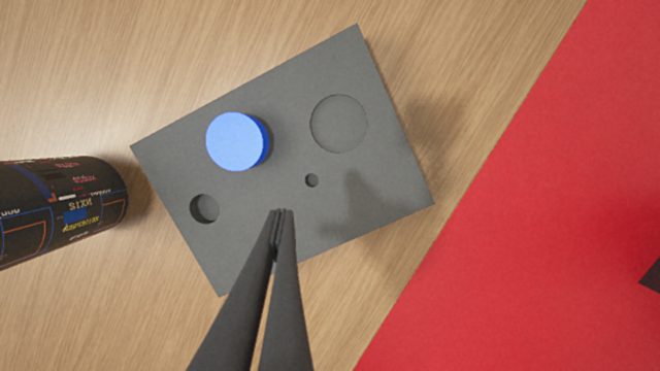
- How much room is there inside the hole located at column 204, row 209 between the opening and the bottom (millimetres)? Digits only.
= 10
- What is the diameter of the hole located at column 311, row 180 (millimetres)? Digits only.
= 11
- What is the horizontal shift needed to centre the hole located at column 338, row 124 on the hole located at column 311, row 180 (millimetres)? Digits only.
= 48
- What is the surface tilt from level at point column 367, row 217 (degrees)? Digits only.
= 0
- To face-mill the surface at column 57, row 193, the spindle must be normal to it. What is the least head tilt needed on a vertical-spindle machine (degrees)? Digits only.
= 90
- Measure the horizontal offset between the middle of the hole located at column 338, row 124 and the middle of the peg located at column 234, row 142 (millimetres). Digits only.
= 75
